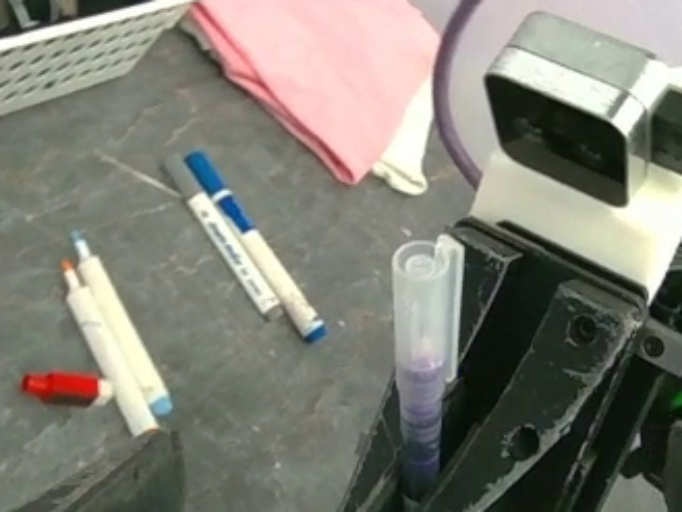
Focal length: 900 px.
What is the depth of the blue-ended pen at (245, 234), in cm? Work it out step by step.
True span ≈ 14.4 cm
Opposite edges: (189, 153), (319, 338)
Span in pixels = √((319 − 189)² + (338 − 153)²) = 226 px
Depth = focal length × true span / span in pixels = 900 × 14.4 / 226 = 57.3 cm
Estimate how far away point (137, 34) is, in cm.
52.9
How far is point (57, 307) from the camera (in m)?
0.455
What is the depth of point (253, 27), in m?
0.661
